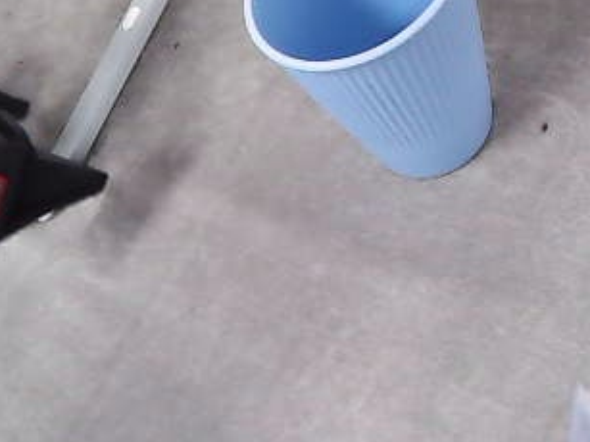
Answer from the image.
camera to the cup near (373,22) distance pls
37.9 centimetres
Which is nearer to the camera, would you say: the point at (91,185) or the point at (417,97)?
the point at (417,97)
Give the depth of the point at (327,341) relative to the camera.
37.4 centimetres
Is the point at (475,170) less than 20 centimetres from the camera?
no
Please tell me the depth of the point at (562,16) as seen from the camera.
39.5 centimetres
in the picture how much farther away the point at (308,239) is than the point at (473,45)
7.3 centimetres
Distance between the point at (91,185) and the cup near (373,22) please
15.8 centimetres
